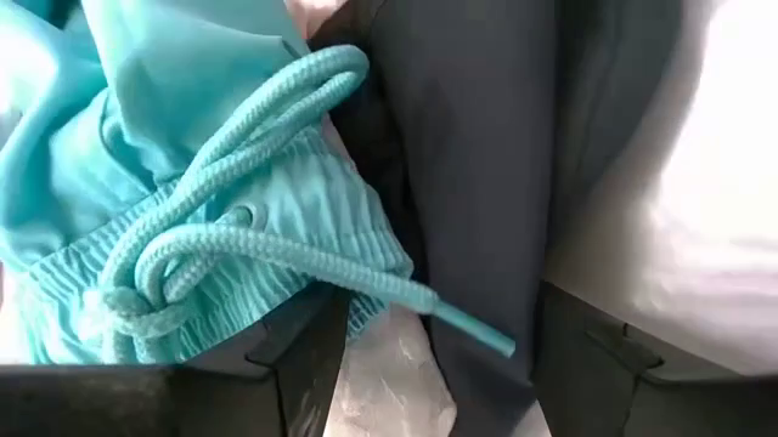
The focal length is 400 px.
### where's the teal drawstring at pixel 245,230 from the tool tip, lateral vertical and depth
left by 4.2 cm; up by 2.4 cm; back by 1.8 cm

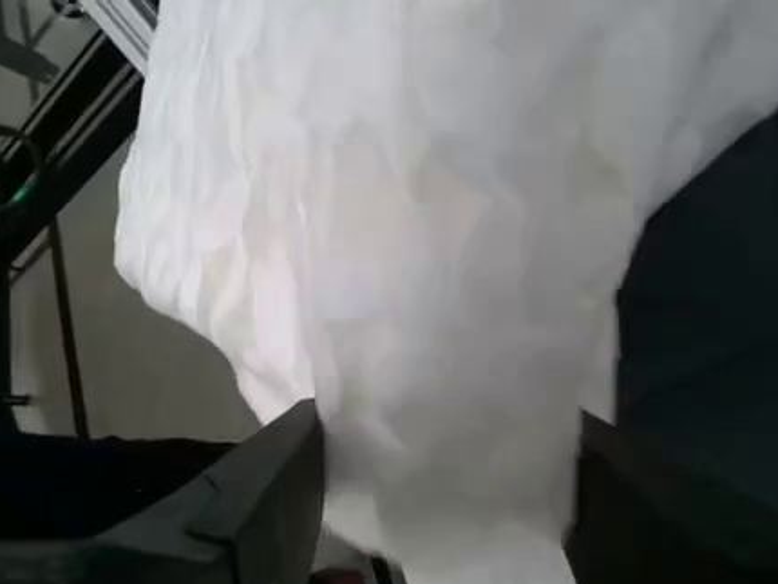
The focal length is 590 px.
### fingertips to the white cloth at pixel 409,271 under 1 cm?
no

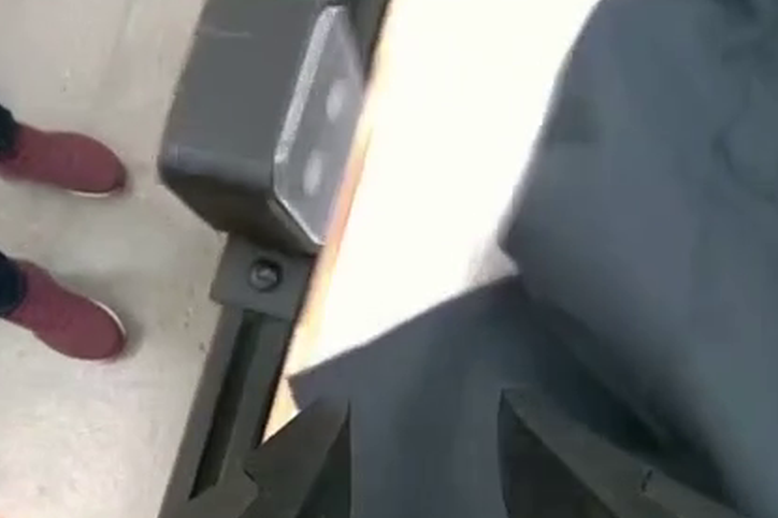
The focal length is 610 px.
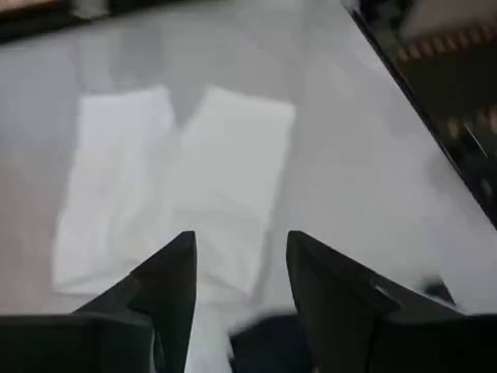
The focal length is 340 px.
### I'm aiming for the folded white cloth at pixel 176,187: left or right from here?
left

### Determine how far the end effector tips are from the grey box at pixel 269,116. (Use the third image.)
6.5 cm

